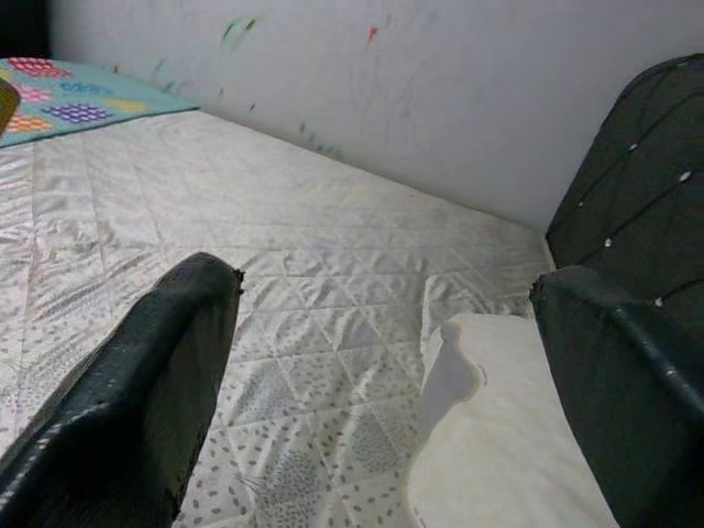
Looking at this photo, what's the depth of the spot at (394, 486)? Use centimeters. No need to be exact. Answer in JSON.
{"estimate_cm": 51}

Pick the nearer of the spot at (480, 221) and the spot at (430, 387). Answer in JSON.
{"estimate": "spot at (430, 387)"}

Say the depth of the spot at (34, 317). Use centimeters. No need to be exact. Answer in JSON.
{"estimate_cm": 56}

Quick one: the spot at (54, 197) or the spot at (114, 263), which is farther out from the camera? Answer in JSON.
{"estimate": "spot at (54, 197)"}

Camera-to-spot at (385, 105) range? Use centimeters. No need to be exact. Answer in JSON.
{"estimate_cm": 134}

